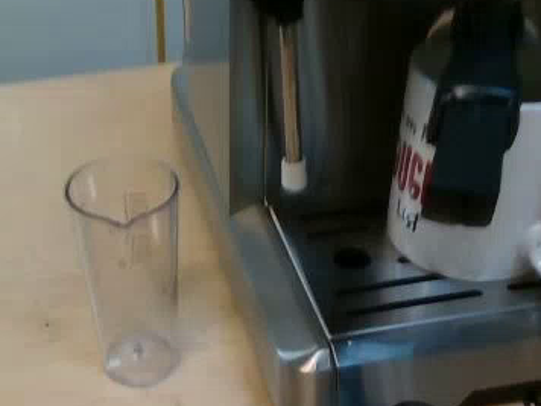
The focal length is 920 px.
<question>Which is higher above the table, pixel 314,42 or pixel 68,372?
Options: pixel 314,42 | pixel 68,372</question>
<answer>pixel 314,42</answer>
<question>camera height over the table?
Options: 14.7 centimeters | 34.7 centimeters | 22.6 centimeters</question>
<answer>34.7 centimeters</answer>
